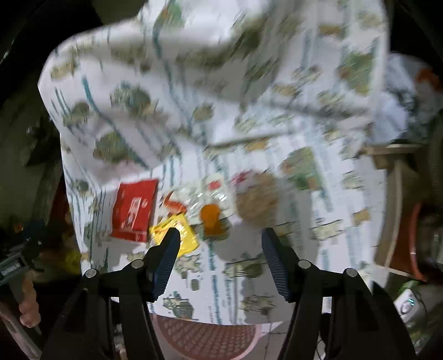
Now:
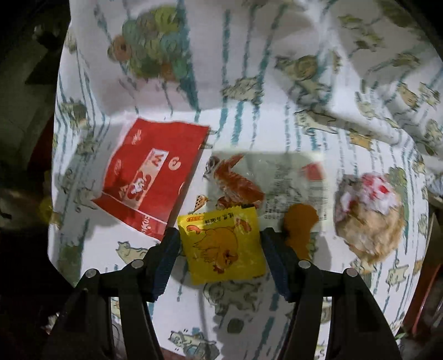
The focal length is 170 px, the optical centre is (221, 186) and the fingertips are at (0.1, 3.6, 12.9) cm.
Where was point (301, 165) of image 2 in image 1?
[205, 184]
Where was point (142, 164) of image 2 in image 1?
[129, 208]
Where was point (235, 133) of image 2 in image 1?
[171, 176]
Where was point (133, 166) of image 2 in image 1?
[125, 210]
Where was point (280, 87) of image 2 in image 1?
[186, 141]
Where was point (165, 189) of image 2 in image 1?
[142, 217]
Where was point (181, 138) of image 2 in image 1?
[144, 189]
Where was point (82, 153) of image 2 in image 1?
[93, 211]
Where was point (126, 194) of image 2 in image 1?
[125, 226]
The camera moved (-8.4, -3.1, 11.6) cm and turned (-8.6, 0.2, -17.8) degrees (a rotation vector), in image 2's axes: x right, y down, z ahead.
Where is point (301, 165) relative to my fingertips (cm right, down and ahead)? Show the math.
Same point in image 1: (205, 184)
Lens distortion: small
Corrected for the turn = (205, 184) rotated by (8.6, -0.2, 17.8) degrees = (210, 154)
Shift in x = 210 - 301 = -91 px
Pixels from centre = 210 - 221 = -11 px
Depth = (focal length × move right - pixels from centre × move ahead) / shift = (170 × (-8.4) - (-11) × 11.6) / (-91) = (-1428 - (-127.6)) / (-91) = -1300.4 / (-91) = 14.3 cm
Right of the camera ≈ 7.4 cm
Down from the camera ≈ -2.0 cm
From the fingertips = (right, down, depth) - fingertips = (7.4, -2.0, 14.3) - (0.1, 3.6, 12.9) = (7.3, -5.6, 1.4) cm
Would closing now pinch that exact spot? no
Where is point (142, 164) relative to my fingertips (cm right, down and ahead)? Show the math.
Same point in image 1: (129, 208)
Lens distortion: too large to triangulate
Depth by eye ≈ 14.9 cm
Right of the camera ≈ -7.5 cm
Down from the camera ≈ -2.1 cm
From the fingertips = (right, down, depth) - fingertips = (-7.5, -2.1, 14.9) - (0.1, 3.6, 12.9) = (-7.6, -5.7, 2.0) cm
Would closing now pinch that exact spot? no
